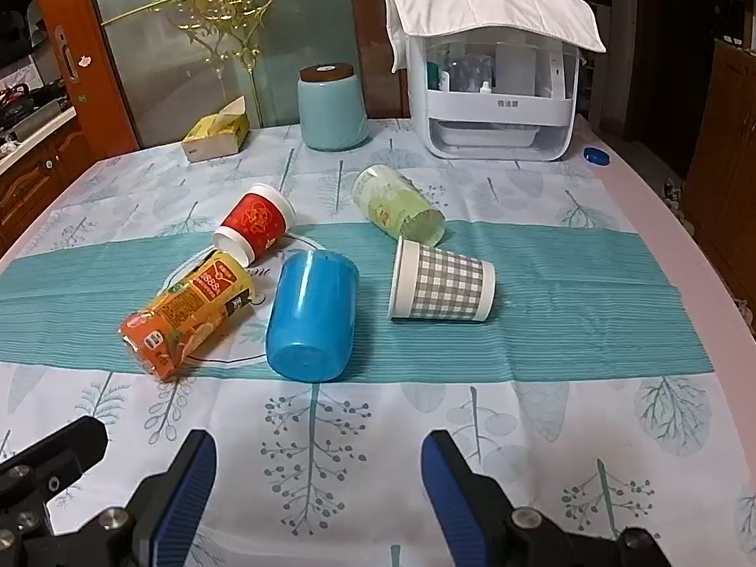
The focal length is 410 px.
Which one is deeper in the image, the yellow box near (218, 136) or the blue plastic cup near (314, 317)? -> the yellow box
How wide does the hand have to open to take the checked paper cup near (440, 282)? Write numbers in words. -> six centimetres
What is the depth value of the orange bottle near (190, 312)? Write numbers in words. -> thirty-four centimetres
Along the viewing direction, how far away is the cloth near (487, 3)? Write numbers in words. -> thirty-seven centimetres
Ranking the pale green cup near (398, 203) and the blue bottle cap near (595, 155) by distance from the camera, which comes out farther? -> the blue bottle cap
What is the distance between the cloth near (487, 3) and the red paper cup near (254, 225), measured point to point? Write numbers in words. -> forty-two centimetres
